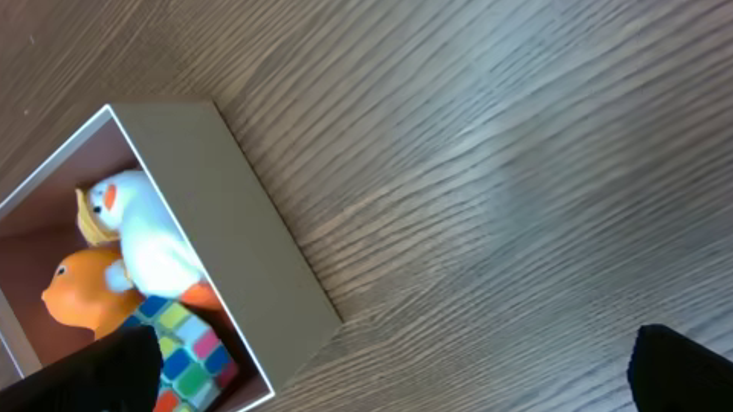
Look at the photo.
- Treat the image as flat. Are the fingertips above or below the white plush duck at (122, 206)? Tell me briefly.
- The fingertips appear below the white plush duck at (122, 206) in the image.
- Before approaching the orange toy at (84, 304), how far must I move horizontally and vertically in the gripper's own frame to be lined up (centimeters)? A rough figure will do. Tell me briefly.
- Move 22cm left and 16cm down.
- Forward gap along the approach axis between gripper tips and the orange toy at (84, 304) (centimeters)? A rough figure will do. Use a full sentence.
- Along the tool axis, the orange toy at (84, 304) sits beyond the tool tip by 21cm.
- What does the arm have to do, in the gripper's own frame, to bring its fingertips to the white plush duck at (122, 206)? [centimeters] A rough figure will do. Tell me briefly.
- Move the gripper 17cm left, 8cm down and 21cm forward.
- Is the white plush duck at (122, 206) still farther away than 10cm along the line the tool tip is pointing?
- yes
